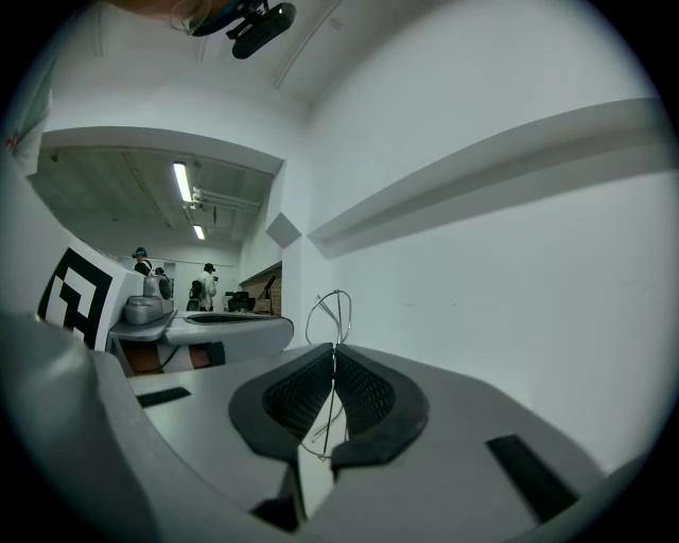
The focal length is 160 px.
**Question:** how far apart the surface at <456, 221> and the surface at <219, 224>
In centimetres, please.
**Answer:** 560 cm.

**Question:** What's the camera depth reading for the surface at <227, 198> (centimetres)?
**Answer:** 253 cm.

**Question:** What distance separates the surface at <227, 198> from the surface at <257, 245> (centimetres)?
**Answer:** 110 cm.

